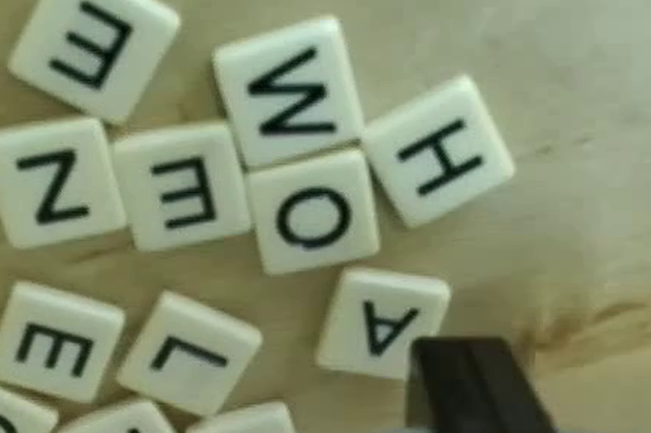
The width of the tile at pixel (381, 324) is 1.9cm.
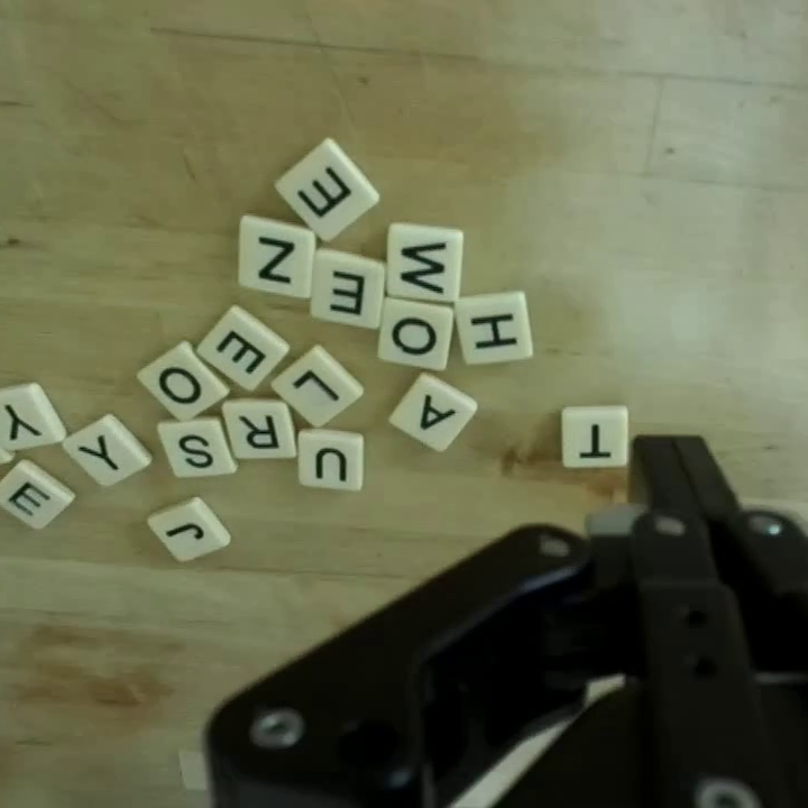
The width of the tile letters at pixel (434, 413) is 1.9cm.
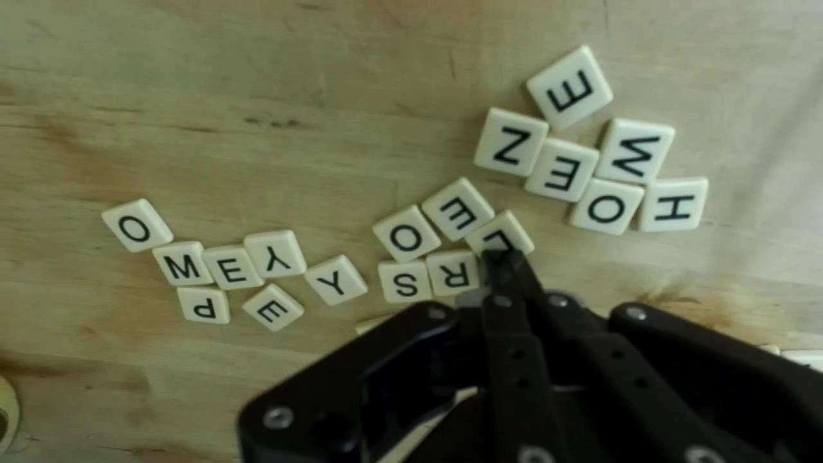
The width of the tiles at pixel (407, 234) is 1.9cm.
